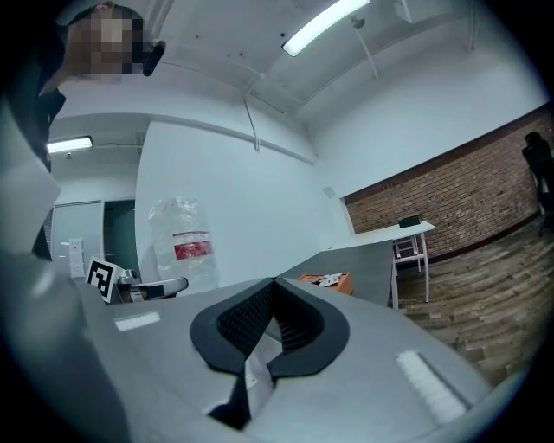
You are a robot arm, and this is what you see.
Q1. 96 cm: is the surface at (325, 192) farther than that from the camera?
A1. yes

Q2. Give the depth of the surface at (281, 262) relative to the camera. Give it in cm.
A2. about 102.3 cm

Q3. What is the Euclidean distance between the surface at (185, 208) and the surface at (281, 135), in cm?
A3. about 153.8 cm

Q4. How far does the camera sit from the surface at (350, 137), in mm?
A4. about 1655 mm

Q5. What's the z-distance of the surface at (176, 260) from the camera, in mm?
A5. about 378 mm

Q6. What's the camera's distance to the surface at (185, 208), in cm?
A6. about 44.3 cm

